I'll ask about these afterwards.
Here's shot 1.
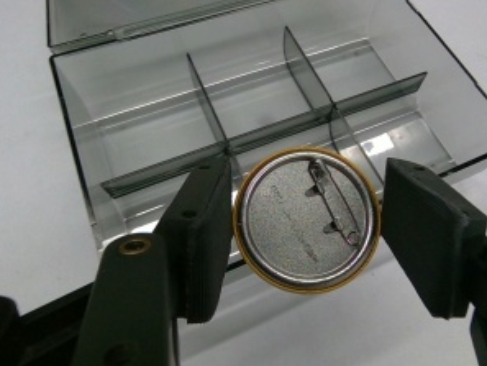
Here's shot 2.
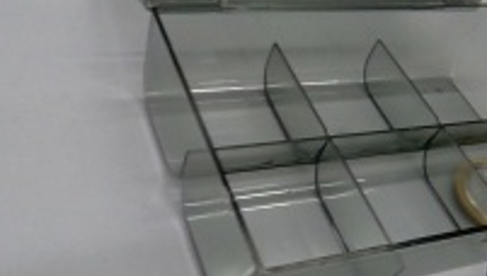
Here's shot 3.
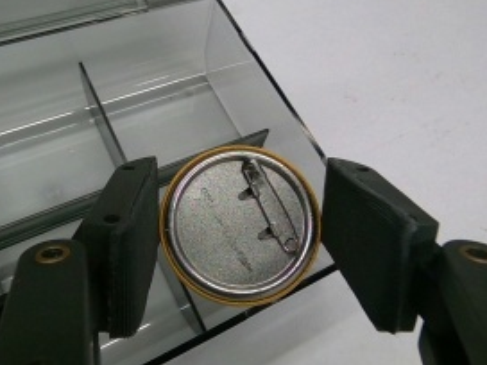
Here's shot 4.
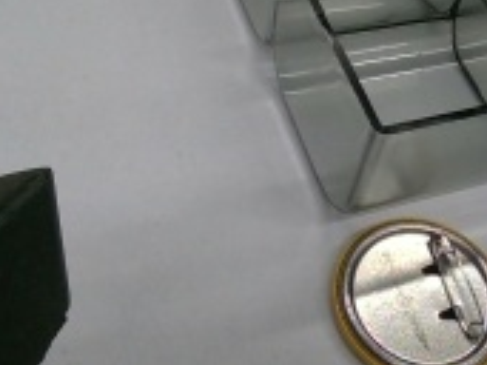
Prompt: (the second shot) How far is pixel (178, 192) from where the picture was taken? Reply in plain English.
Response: The depth is 8.4 in.

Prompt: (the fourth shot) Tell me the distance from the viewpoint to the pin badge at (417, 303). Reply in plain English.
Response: Roughly 5.8 in.

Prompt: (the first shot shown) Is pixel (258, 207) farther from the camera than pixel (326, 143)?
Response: No.

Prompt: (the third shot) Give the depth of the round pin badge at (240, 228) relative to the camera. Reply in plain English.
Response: 3.9 in.

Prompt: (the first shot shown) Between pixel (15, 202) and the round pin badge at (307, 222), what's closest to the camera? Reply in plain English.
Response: That's the round pin badge at (307, 222).

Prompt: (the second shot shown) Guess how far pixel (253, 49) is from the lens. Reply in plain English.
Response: 10.8 in, roughly.

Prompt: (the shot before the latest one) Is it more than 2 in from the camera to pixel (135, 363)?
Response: Yes.

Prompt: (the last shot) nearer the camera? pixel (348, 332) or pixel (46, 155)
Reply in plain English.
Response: Pretty sure it's pixel (348, 332).

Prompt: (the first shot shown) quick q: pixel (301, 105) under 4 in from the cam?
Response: No.

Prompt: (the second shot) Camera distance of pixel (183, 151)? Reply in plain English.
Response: 7.7 in.

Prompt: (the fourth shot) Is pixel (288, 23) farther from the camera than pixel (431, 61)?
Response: No.

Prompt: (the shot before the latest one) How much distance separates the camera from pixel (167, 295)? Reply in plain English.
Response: It's 5.9 in away.

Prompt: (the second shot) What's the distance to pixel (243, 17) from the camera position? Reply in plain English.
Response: I'd estimate 9.5 in.

